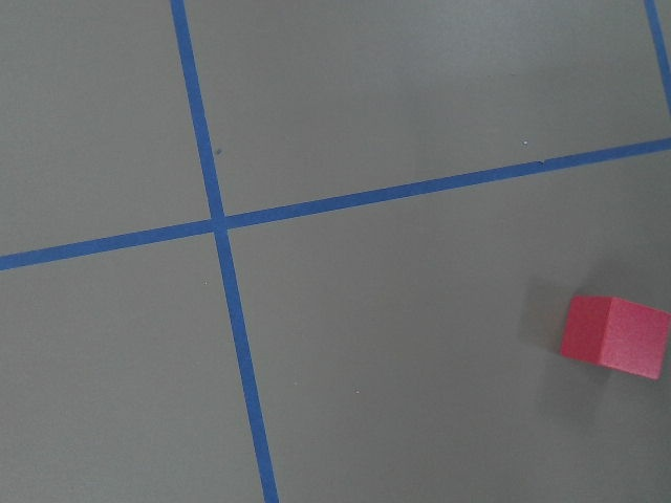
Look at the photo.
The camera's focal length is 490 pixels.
The camera depth at the point at [353, 310] is 38.1 cm.
The z-distance from the camera to the point at [35, 255] is 35.4 cm.
The estimated depth of the point at [261, 200] from the camera is 37.7 cm.
Taking depth into account, the point at [366, 88] and the point at [460, 100] are 7.9 cm apart.
Going straight from the point at [597, 24] to the point at [301, 87] covers 26.6 cm.
The distance from the camera to the point at [366, 88] comes out to 39.2 cm.
The range from the camera to the point at [597, 24] is 42.1 cm.
The depth of the point at [460, 100] is 40.2 cm.
